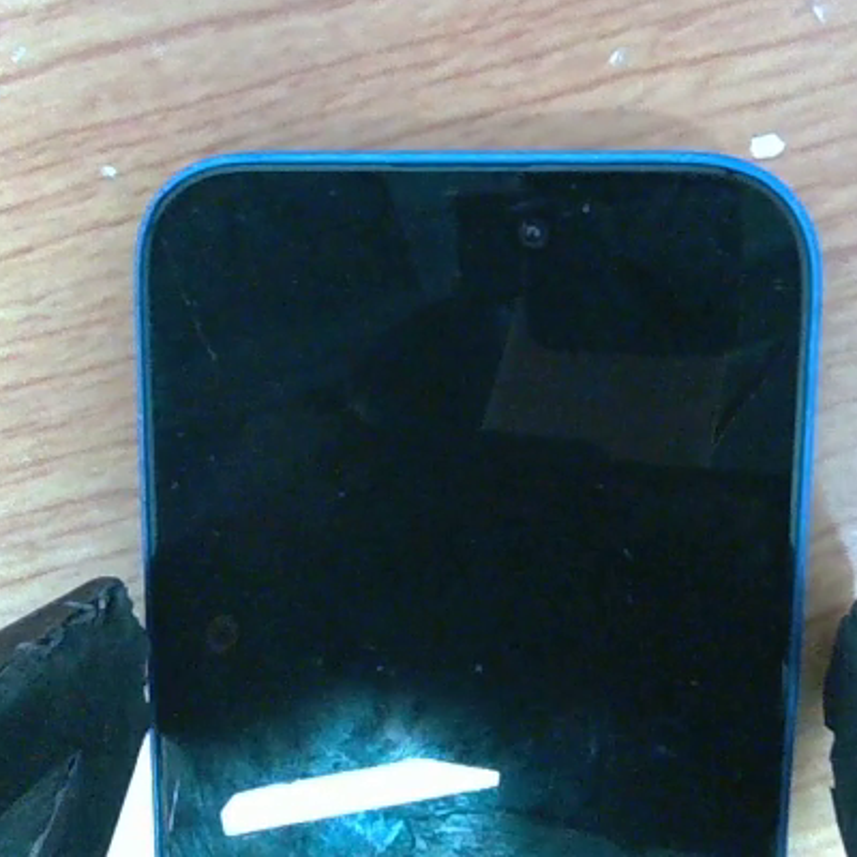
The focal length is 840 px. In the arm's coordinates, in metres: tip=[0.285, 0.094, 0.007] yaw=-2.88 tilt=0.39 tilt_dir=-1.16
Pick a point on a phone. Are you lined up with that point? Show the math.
Phone: at (476, 406)
Spot straight below the gripper: (492, 624)
Error right in the image ≈ -0.001 m
Error up in the image ≈ 0.026 m
Image right, in the arm's axes = (cos(yaw), sin(yaw)) = (cos(-2.88), sin(-2.88)) = (-0.966, -0.259)
Image up, in the arm's axes = (-sin(yaw), cos(yaw)) = (0.259, -0.966)
Move = error right · image right + error up · image up = -0.001 · (-0.966, -0.259) + 0.026 · (0.259, -0.966) = (0.008, -0.025) m
Target = tip + move = (0.285, 0.094) + (0.008, -0.025) = (0.293, 0.069) m
Length of the move = √(0.008² + (-0.025)²) = 0.026 m
Lined up (within 0.02 m)? 0.026 ≥ 0.02, so no
